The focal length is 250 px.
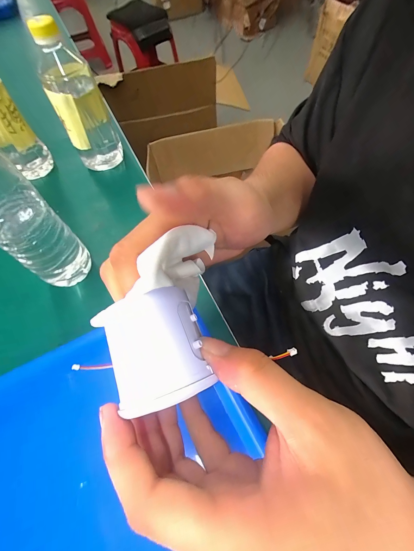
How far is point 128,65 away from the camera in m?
1.498

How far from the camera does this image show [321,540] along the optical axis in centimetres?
9.6

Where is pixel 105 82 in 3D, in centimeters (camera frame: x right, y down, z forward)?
(-32.3, -61.7, 80.8)

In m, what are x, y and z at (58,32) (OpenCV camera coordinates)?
(-0.165, -0.271, 0.282)

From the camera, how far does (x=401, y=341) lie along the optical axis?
24.4 cm

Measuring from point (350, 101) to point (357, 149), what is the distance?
0.144 ft

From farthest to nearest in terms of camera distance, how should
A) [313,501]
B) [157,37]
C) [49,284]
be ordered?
1. [157,37]
2. [49,284]
3. [313,501]

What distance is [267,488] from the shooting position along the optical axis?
0.105 meters

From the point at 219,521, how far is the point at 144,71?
1114 mm

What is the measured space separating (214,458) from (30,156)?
0.487 meters

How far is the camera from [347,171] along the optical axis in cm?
23.8

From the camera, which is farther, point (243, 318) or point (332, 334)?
point (243, 318)

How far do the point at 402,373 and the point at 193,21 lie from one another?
2.657 meters

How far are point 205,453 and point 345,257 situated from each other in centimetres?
23.8

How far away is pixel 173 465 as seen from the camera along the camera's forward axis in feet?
0.468

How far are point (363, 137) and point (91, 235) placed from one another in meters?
0.340

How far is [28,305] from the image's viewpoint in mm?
327

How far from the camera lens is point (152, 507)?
99mm

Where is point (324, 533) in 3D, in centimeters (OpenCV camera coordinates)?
(4.5, 9.9, 9.7)

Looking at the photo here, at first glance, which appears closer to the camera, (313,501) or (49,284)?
(313,501)

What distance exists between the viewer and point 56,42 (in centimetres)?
28.6

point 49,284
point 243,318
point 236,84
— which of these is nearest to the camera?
point 49,284

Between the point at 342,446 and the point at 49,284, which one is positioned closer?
the point at 342,446
